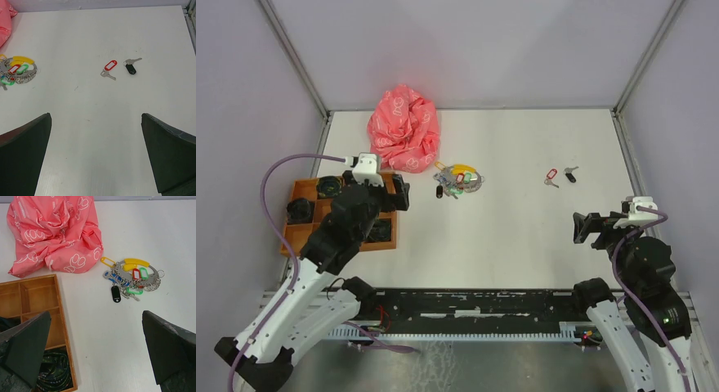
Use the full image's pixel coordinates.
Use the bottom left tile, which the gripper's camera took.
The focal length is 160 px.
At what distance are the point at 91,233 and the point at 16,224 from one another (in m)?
0.21

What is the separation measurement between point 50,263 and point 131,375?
1.080ft

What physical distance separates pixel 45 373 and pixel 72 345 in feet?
0.31

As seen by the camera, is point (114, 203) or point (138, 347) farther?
point (114, 203)

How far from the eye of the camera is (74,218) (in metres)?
0.47

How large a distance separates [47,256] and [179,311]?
37.9cm

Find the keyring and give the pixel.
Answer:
[134, 275]

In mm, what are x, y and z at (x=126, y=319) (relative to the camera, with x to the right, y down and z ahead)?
(72, 66, 411)

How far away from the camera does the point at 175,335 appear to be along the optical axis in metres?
0.09

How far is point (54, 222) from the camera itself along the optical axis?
15.82 inches

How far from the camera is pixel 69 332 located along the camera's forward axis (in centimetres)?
38.4

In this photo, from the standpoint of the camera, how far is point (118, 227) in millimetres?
536

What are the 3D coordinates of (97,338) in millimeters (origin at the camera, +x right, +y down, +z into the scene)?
(-3, 107, 385)

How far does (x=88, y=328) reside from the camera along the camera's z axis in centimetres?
39.3

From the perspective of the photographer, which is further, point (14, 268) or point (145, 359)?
point (145, 359)

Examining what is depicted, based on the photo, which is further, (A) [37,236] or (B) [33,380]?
(A) [37,236]

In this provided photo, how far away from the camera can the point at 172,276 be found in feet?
1.57

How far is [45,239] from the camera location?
16.94 inches
